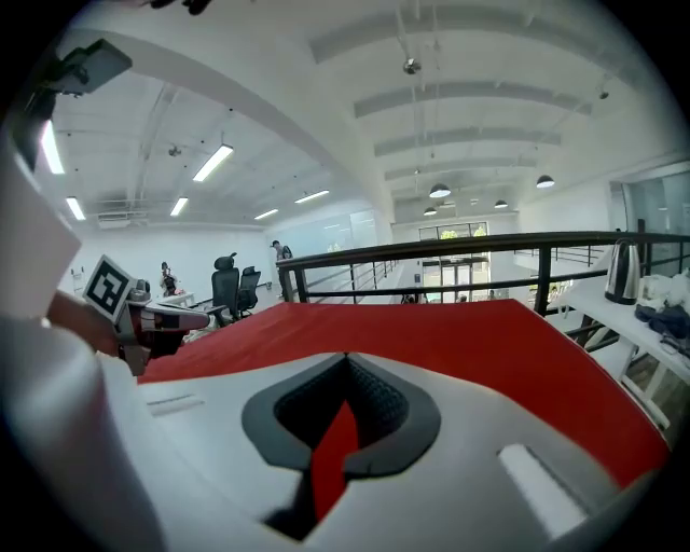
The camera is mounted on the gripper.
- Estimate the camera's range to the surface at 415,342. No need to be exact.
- 0.4m
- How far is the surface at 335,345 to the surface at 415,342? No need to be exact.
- 0.2m
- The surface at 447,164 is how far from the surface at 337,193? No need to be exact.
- 3.8m
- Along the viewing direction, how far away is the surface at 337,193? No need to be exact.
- 5.5m
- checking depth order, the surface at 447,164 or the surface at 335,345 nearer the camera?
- the surface at 335,345
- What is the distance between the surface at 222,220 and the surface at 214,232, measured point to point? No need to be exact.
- 0.6m
